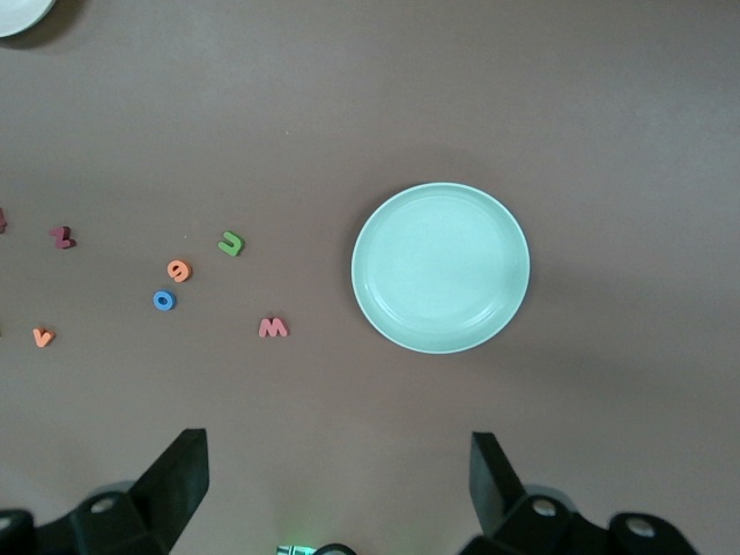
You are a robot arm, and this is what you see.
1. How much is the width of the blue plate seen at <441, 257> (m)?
Close to 0.20 m.
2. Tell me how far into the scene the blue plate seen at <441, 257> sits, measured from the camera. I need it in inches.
The depth is 20 in.
